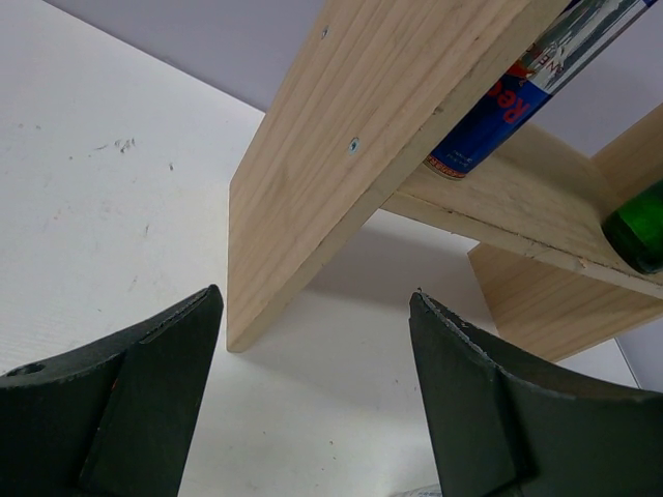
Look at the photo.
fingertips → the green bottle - 32 cm.
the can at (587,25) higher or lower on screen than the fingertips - Higher.
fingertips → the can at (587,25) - 17 cm.
